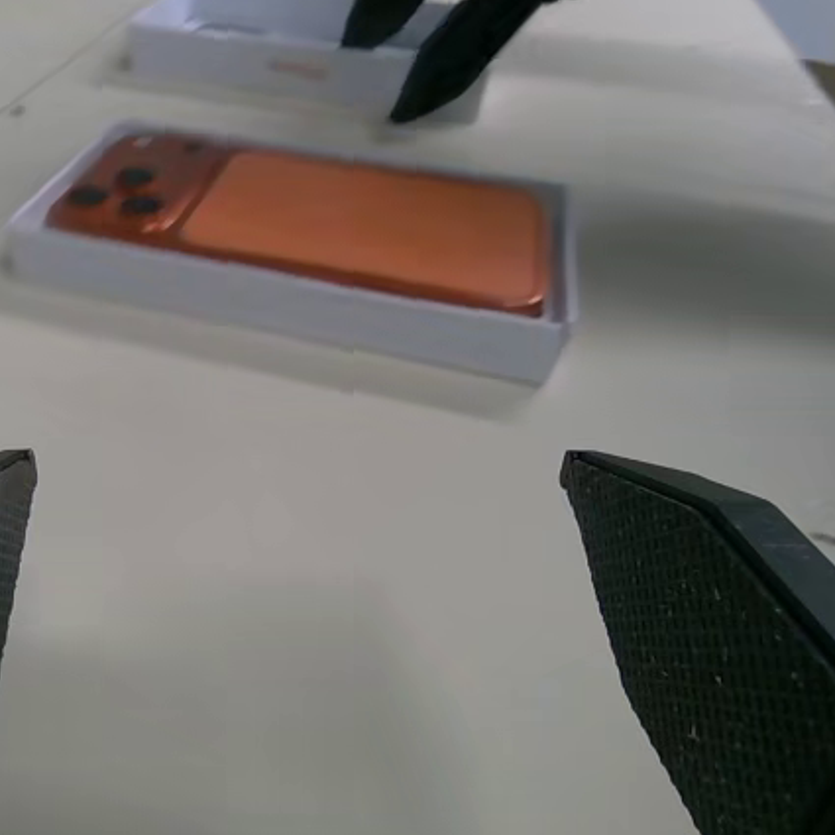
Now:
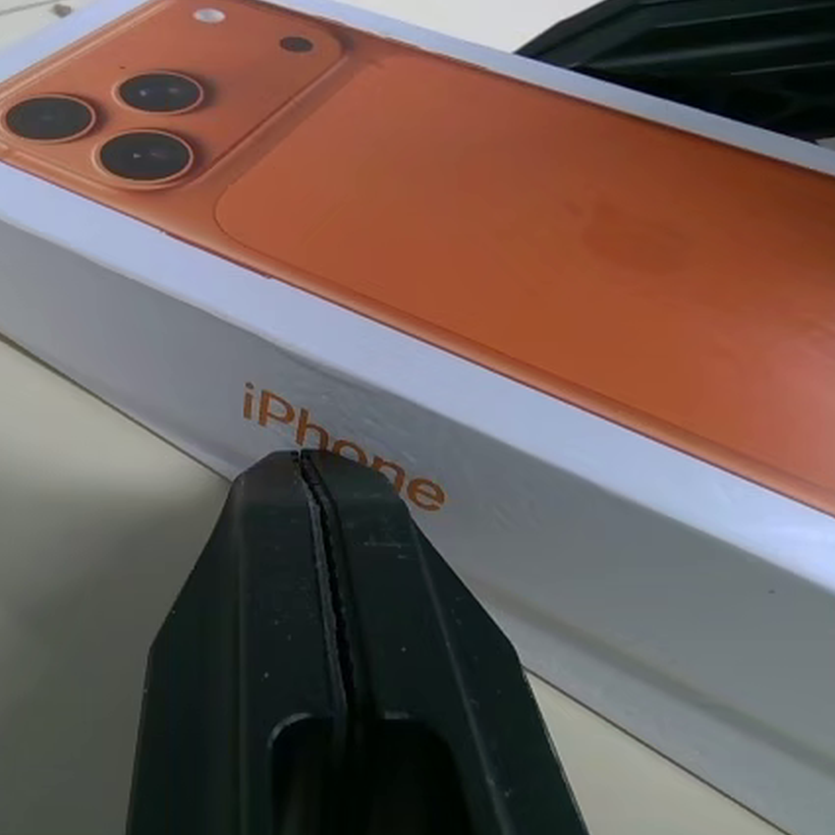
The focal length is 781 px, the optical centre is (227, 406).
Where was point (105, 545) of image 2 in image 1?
[189, 340]
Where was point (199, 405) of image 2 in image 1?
[211, 264]
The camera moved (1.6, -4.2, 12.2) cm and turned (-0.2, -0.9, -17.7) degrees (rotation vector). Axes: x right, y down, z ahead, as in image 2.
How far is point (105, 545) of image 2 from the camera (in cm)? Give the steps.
In image 1: (189, 340)
Lens distortion: small
With the camera's turn undone = (189, 340) rotated by (0.2, 0.9, 17.7) degrees = (223, 331)
Parallax in y = 331 - 545 = -214 px
Pixels from centre = 331 - 406 = -75 px
Depth = (focal length * move down - pixels from centre * move ahead) / parallax = (781 * (-4.2) - (-75) * 12.2) / (-214) = (-3280.2 - (-915)) / (-214) = -2365.2 / (-214) = 11.1 cm
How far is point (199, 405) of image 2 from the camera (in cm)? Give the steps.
In image 1: (211, 264)
Lens distortion: small
With the camera's turn undone = (211, 264) rotated by (0.2, 0.9, 17.7) degrees = (267, 265)
Parallax in y = 265 - 405 = -140 px
Pixels from centre = 265 - 406 = -141 px
Depth = (focal length * move down - pixels from centre * move ahead) / parallax = (781 * (-4.2) - (-141) * 12.2) / (-140) = (-3280.2 - (-1720.2)) / (-140) = -1560 / (-140) = 11.1 cm
